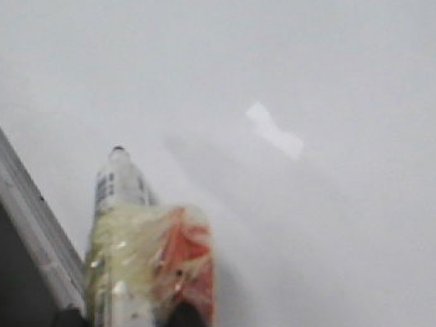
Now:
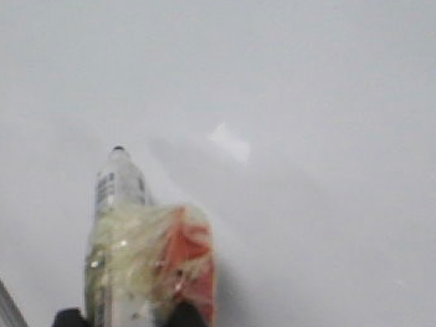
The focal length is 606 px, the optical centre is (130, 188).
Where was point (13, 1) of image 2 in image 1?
out of view
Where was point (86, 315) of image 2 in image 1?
on the gripper
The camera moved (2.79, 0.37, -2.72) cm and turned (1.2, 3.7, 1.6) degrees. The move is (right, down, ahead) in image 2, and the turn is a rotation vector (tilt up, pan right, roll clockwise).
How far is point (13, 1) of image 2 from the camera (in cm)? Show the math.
In image 1: out of view, so can't triangulate
Estimated depth ≈ 26.9 cm
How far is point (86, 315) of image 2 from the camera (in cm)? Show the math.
In image 1: it moves with the camera, so can't triangulate
Estimated depth ≈ 11.1 cm
